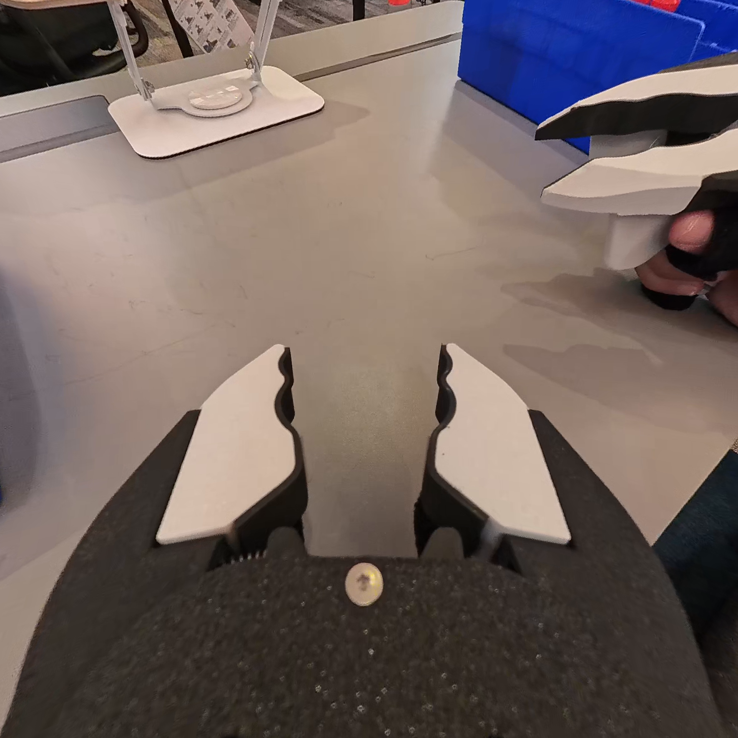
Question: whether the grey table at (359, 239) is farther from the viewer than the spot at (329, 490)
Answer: Yes.

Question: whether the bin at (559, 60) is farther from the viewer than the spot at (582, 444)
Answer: Yes.

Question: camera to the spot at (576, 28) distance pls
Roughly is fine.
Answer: About 28 centimeters.

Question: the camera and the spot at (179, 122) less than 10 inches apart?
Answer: No.

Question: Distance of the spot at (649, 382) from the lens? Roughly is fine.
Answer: Approximately 19 centimeters.

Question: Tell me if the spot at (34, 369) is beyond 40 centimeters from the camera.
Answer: No.

